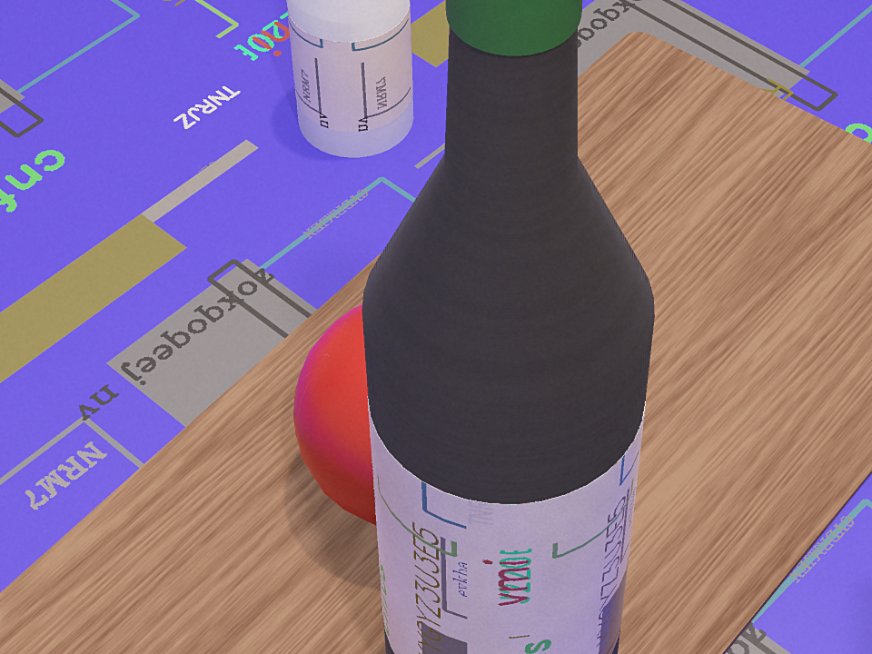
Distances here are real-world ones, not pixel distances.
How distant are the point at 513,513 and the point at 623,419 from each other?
3.9 cm

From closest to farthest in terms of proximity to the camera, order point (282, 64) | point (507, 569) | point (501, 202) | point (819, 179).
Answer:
point (501, 202) → point (507, 569) → point (819, 179) → point (282, 64)

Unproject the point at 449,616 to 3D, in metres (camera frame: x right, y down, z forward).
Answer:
(0.004, 0.083, 0.541)

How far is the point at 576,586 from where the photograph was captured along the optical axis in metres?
0.532

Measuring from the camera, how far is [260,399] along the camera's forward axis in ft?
2.325

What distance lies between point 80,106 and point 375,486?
1.132 feet

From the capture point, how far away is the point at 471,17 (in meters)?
0.402

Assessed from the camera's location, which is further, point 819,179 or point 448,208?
point 819,179

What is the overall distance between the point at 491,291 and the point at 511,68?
63mm

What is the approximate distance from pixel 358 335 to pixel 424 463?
14.6cm

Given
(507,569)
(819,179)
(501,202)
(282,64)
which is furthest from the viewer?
(282,64)

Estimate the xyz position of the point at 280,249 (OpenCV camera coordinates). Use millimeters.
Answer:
(-63, -31, 763)

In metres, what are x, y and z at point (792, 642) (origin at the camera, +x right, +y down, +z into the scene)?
(0.121, 0.107, 0.640)

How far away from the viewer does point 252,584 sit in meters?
0.655

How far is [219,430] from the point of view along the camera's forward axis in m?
0.699

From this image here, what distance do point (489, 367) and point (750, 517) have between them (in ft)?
0.786

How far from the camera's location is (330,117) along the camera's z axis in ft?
2.563

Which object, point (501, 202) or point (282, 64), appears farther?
point (282, 64)

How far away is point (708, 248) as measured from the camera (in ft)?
2.477

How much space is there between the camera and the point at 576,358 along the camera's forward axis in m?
0.462

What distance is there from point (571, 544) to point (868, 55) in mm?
396

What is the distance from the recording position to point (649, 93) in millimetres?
815
